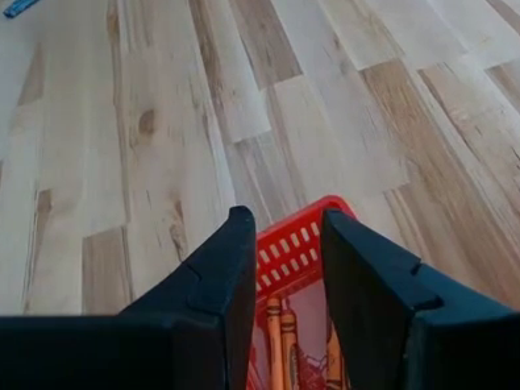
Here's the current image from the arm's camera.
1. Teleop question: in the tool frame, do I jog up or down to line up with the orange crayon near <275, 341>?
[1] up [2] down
2
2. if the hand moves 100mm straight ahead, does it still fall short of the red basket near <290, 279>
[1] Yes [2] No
1
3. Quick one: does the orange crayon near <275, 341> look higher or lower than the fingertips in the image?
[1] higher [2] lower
2
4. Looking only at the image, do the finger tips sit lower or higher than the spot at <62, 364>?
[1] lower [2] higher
2
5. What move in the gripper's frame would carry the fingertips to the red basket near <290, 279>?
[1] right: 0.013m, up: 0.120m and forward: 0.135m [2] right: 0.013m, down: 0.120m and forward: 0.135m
2
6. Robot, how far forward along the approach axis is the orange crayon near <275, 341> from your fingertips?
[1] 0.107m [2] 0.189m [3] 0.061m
1
